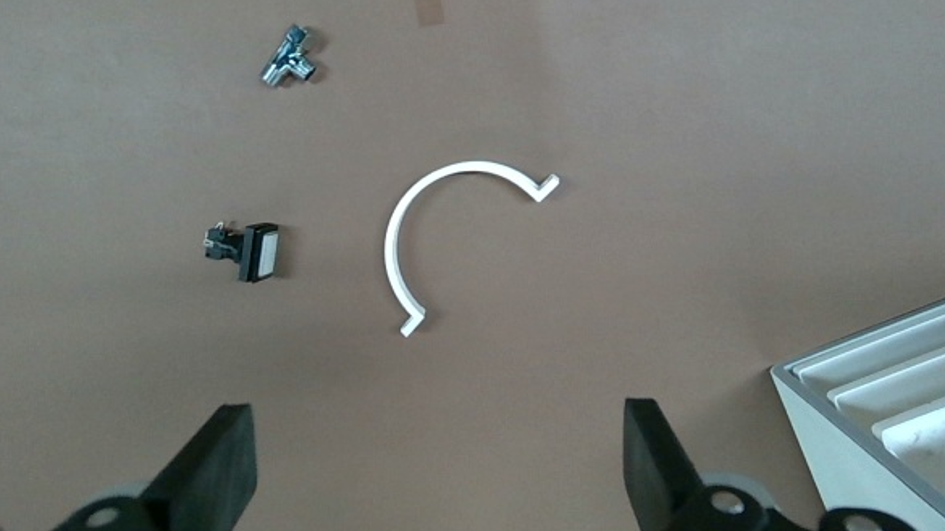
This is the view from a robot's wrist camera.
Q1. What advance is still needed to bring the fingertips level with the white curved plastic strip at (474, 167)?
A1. approximately 40.7 cm

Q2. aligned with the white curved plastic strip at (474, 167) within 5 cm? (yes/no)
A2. yes

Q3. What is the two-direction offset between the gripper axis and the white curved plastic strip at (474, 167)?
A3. 0.3 cm to the right, 3.7 cm up

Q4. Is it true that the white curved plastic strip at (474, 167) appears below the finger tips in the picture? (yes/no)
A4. no

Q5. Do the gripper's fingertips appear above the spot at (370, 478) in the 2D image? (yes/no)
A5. yes

